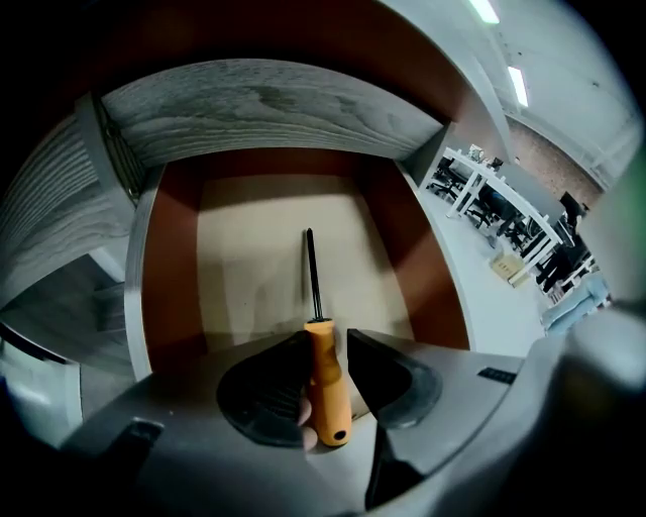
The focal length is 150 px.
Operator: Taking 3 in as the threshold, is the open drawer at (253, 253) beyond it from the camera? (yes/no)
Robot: yes
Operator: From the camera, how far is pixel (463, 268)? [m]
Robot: Roughly 1.045 m from the viewpoint.
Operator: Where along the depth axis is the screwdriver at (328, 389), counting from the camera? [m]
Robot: 0.086 m, roughly.
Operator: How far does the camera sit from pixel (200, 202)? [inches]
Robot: I'd estimate 4.3 in.
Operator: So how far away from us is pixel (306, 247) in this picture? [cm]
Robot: 12.7 cm, roughly.
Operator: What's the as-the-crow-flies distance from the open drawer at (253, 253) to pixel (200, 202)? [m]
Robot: Estimated: 0.073 m.
